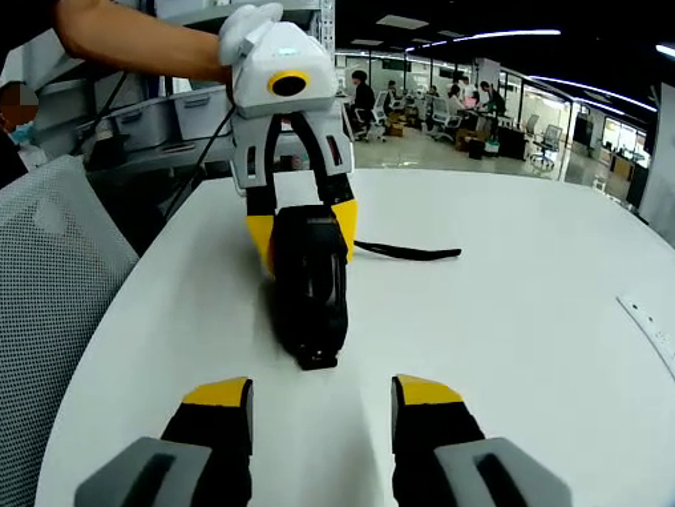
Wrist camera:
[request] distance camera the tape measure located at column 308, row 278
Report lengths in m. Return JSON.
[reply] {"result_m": 0.164}
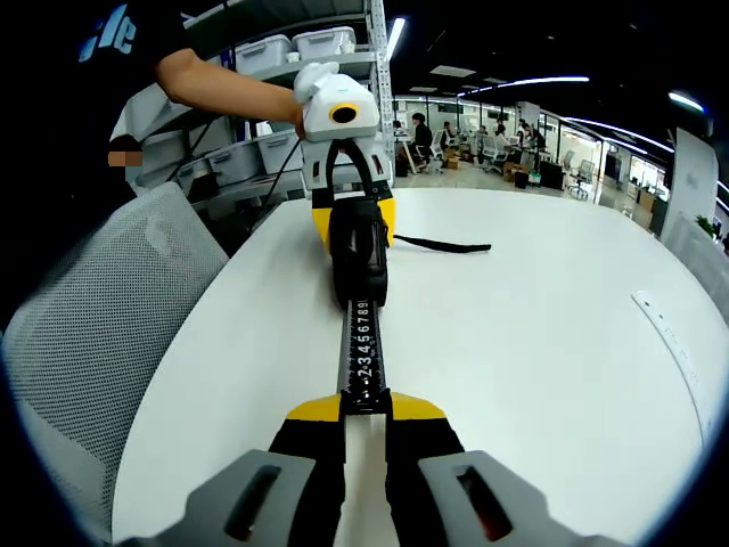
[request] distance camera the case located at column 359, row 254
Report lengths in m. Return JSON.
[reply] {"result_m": 0.183}
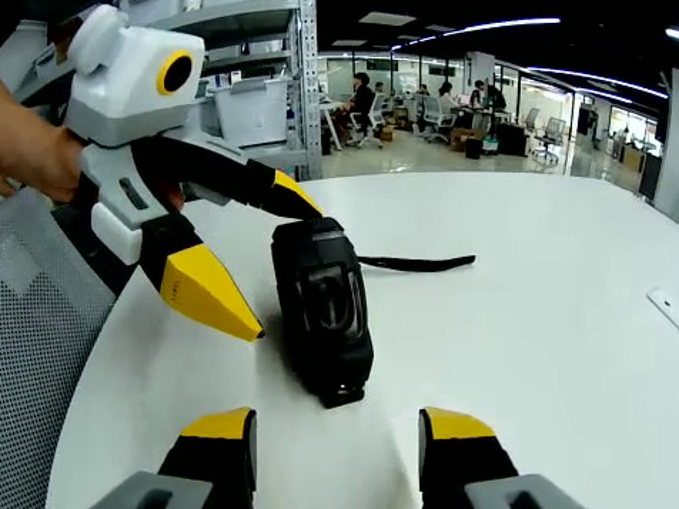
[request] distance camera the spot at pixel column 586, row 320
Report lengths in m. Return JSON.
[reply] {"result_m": 0.198}
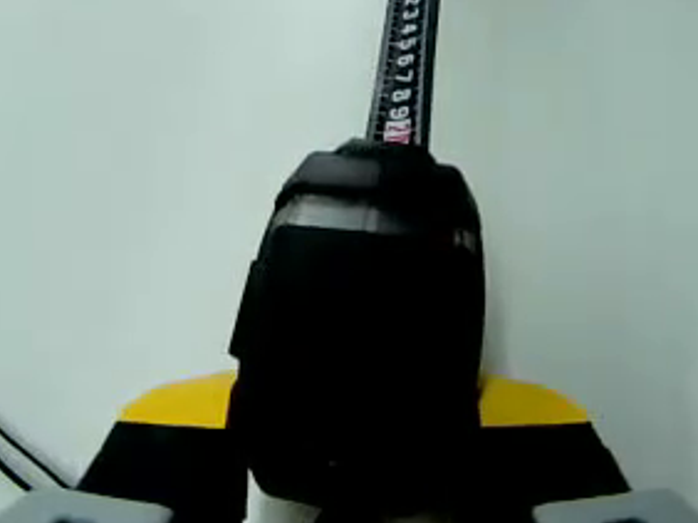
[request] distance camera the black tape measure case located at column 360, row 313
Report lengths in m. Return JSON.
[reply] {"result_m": 0.088}
